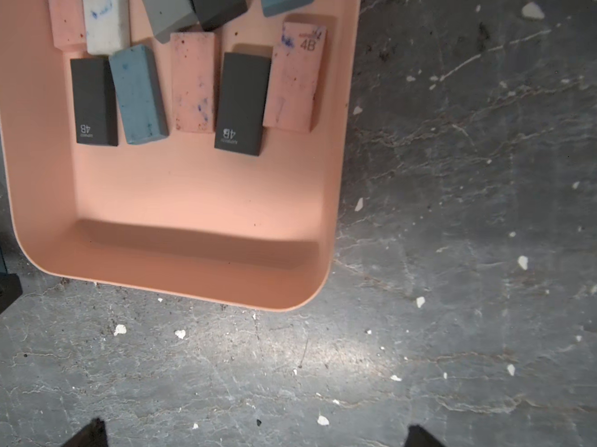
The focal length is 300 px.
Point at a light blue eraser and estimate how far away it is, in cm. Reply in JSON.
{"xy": [132, 62], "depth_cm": 17.2}
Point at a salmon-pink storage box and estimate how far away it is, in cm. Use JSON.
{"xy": [174, 215], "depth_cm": 19.9}
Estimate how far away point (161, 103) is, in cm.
18.0
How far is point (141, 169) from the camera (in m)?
0.197
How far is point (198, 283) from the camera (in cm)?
18.4
